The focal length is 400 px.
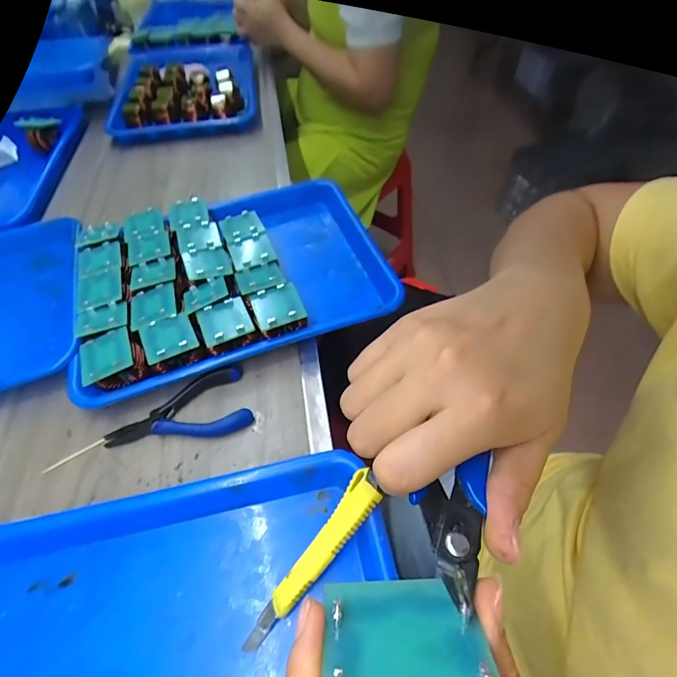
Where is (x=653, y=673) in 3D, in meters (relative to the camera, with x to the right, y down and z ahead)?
(0.142, 0.151, 0.179)

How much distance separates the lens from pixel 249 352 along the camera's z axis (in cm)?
37.2

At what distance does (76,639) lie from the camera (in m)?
0.271

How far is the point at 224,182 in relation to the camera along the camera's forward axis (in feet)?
2.092

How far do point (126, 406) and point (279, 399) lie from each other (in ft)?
0.476

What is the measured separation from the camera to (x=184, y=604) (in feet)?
0.925

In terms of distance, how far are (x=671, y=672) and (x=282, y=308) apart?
33.2 cm

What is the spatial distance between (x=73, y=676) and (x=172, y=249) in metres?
0.378

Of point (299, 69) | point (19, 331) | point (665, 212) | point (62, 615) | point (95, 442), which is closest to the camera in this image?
point (665, 212)

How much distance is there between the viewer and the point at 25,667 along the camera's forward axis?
262 mm

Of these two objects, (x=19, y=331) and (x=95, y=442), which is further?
(x=19, y=331)

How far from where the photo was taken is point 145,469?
0.341 meters

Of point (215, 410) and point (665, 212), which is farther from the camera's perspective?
point (215, 410)

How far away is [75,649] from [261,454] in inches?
6.82

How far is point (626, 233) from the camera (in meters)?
0.271

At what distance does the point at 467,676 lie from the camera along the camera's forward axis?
0.103 m

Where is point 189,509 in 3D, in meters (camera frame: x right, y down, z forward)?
(-0.115, 0.131, 0.306)

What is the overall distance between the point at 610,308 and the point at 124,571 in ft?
1.431

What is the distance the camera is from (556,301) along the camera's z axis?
0.184 metres

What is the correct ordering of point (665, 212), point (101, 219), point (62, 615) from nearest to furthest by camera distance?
point (665, 212), point (62, 615), point (101, 219)

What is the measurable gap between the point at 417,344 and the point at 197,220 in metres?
0.391

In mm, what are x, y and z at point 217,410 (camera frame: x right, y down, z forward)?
(-114, 67, 372)

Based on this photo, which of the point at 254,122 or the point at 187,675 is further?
the point at 254,122
